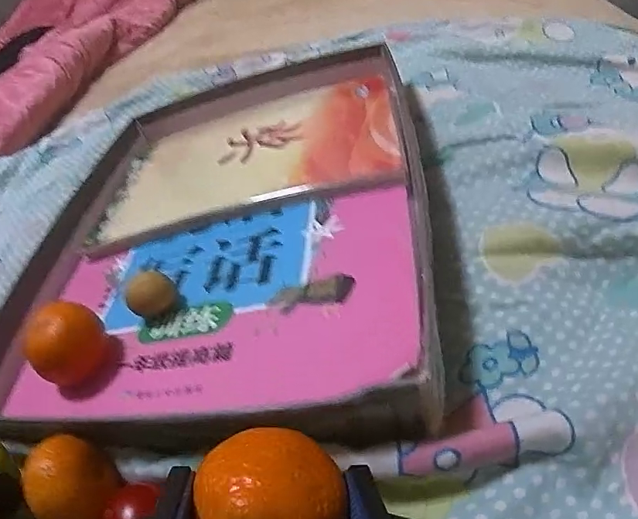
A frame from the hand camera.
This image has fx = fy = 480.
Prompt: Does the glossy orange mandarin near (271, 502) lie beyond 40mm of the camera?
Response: Yes.

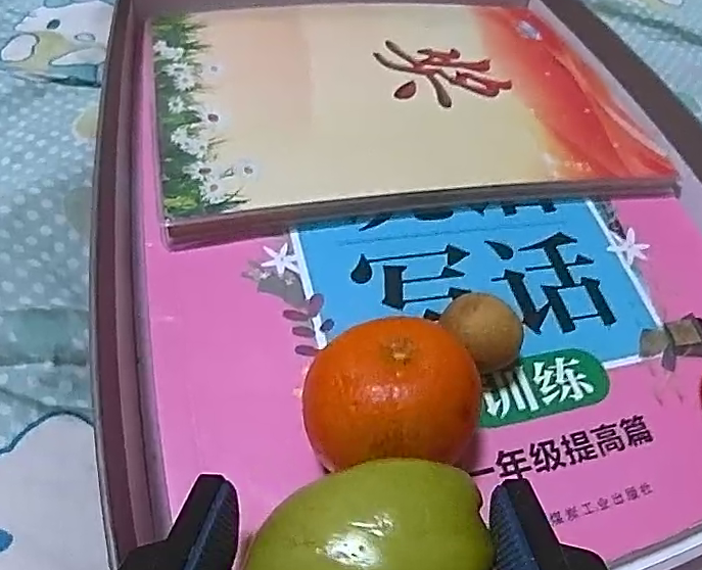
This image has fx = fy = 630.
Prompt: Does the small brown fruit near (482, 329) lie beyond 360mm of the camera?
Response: No.

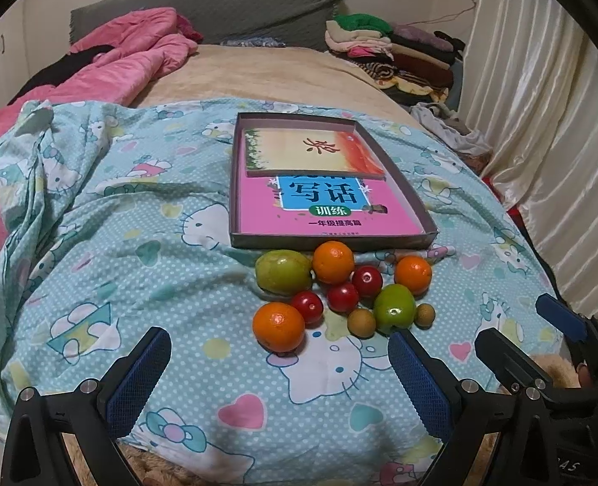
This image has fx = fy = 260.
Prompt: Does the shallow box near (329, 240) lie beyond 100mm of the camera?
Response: Yes.

